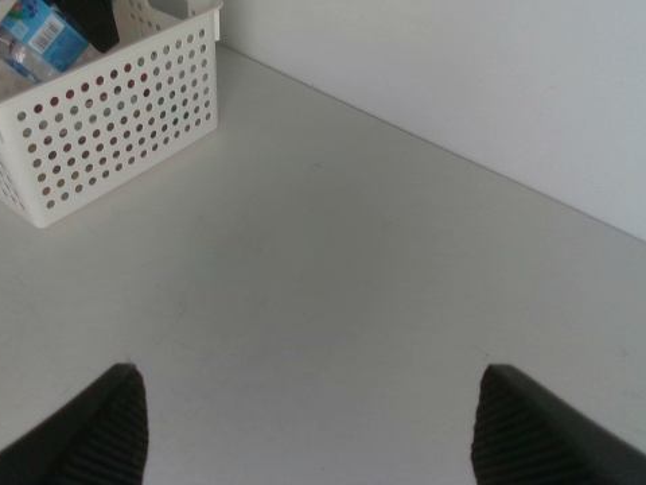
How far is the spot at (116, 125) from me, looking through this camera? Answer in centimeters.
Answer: 56.6 centimeters.
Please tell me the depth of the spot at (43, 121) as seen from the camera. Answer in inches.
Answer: 19.7 inches.
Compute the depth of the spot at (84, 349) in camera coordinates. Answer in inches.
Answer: 18.6 inches.
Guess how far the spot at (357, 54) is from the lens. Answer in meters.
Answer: 0.696 meters.
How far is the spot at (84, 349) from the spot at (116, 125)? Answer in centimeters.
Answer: 21.7 centimeters.
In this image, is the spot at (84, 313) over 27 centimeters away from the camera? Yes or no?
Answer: Yes.
